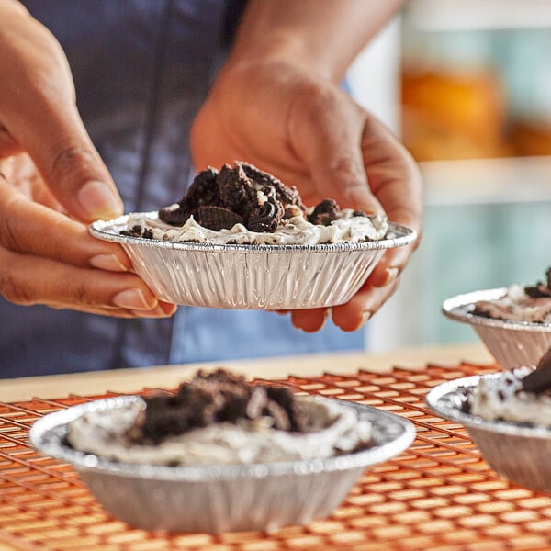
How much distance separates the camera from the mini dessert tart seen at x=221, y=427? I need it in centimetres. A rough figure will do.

57

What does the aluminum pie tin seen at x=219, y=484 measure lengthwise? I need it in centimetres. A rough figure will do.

12

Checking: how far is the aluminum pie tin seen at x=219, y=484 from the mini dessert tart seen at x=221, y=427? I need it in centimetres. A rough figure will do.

2

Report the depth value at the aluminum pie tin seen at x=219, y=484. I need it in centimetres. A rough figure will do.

56

